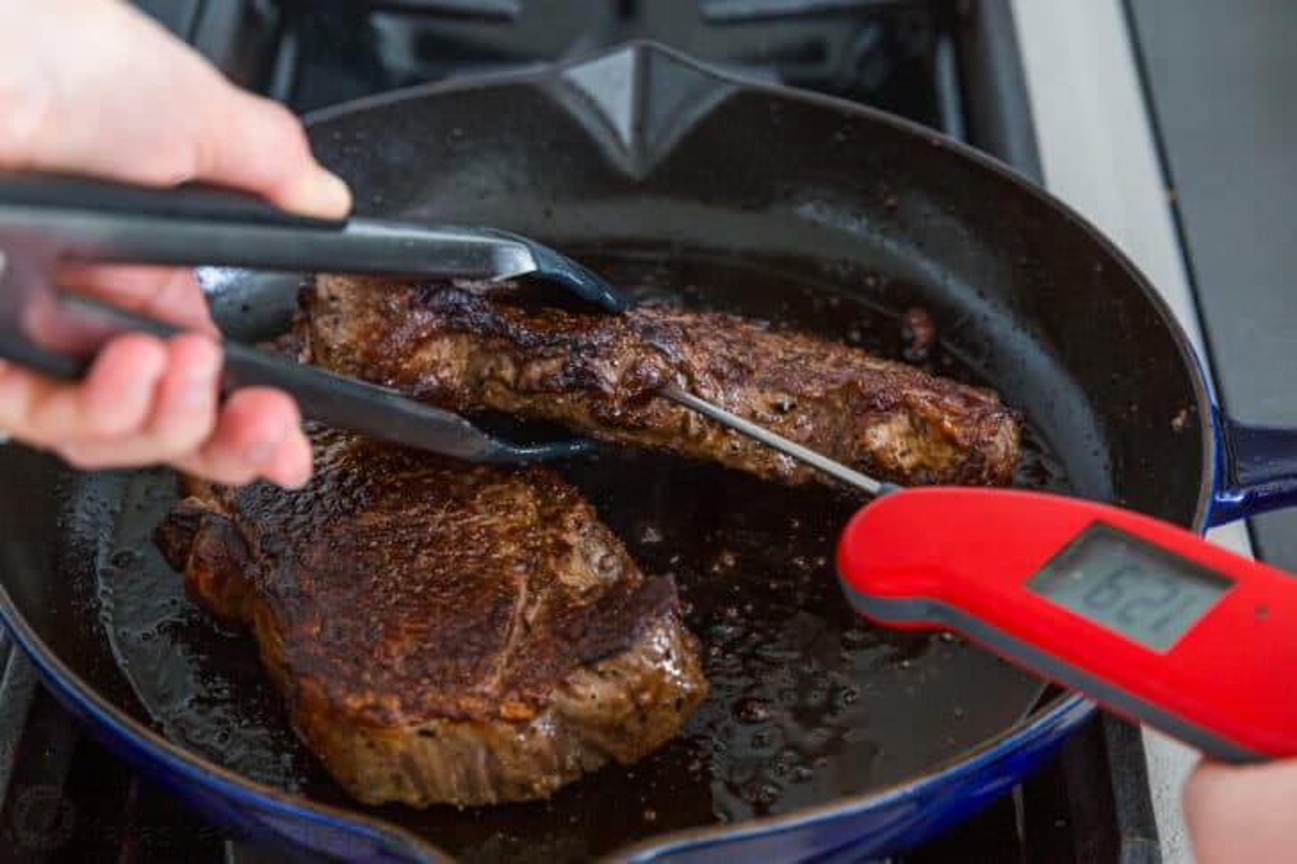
how far away is the thermometer display screen near (x=1128, y=585) from the camera in this shot
In cm, please. Reply in plain English. Answer: Somewhere near 40 cm.
What's the z-distance of the digital meat thermometer near (x=1091, y=608) from the camera, in cm? Reply in plain English. Answer: I'd estimate 40 cm.
Which would the camera see as farther away: the metal probe tip near (x=777, y=442) or the spot at pixel (x=1139, y=574)? Reply in plain English. Answer: My answer is the metal probe tip near (x=777, y=442).
